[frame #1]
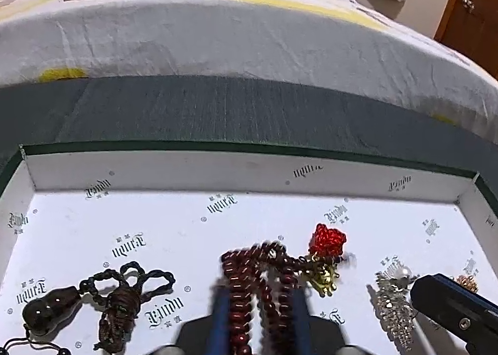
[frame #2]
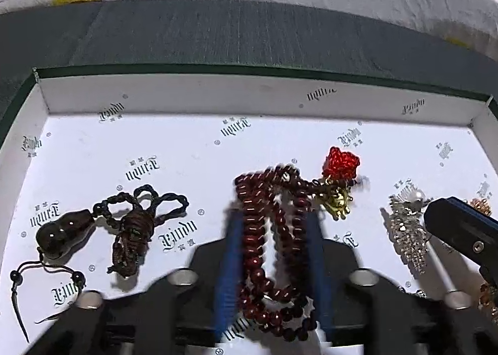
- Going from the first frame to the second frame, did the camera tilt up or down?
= down
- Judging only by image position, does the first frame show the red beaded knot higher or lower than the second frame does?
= lower
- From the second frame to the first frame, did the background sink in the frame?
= yes
